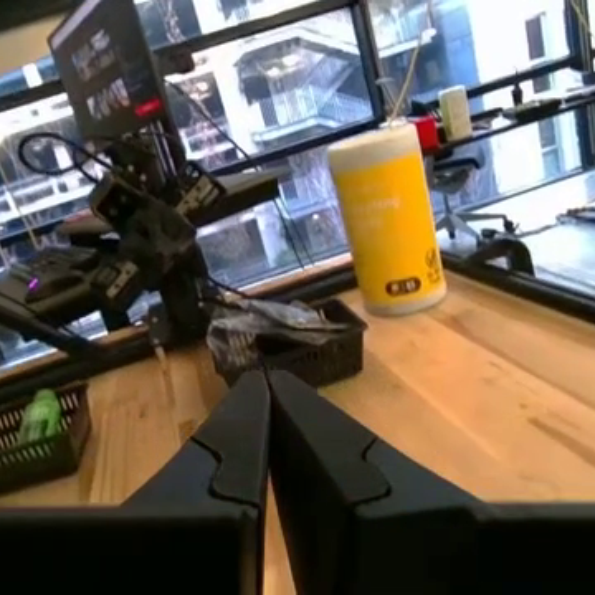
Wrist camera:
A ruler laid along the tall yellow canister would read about 0.216 m.
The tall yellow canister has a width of 0.098 m.
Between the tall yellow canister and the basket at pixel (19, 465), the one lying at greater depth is the tall yellow canister.
